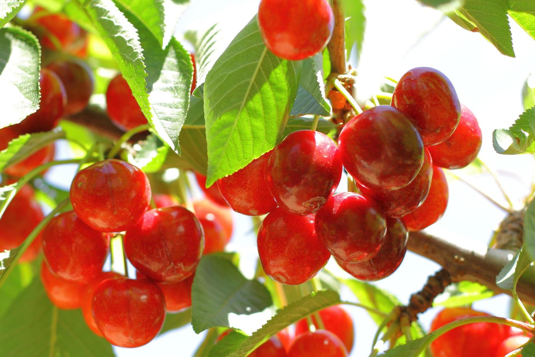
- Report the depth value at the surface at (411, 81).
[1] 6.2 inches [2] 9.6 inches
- 2
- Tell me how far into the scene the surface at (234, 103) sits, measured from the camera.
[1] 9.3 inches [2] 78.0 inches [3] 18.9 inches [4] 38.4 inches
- 1
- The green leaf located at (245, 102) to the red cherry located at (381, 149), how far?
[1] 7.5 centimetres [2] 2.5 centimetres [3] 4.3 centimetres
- 3
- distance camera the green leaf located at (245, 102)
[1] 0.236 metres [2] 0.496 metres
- 1
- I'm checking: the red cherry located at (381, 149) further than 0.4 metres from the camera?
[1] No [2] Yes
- 1
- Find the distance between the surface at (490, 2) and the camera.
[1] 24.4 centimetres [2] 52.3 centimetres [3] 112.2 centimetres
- 1
